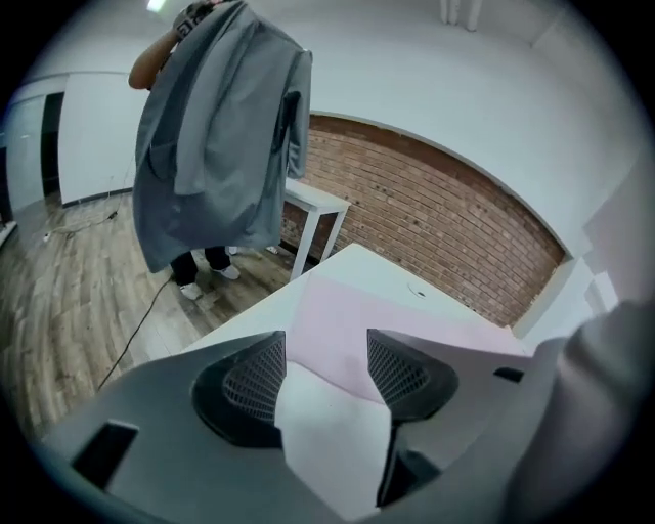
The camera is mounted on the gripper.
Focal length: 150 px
I want to know how far the small white table at (x=318, y=205) is from the camera. A rough figure will do.
32 inches

how far between point (x=322, y=197) and the small white table at (x=318, y=205)
A rough figure will do.
12 inches

Give me the range from the camera to point (x=351, y=358). A rough figure will do.
5 inches

what depth is point (x=421, y=192) at
A rough figure will do.
40 inches

From this vantage point, how far off is point (x=369, y=194)? A rough figure will do.
47 inches

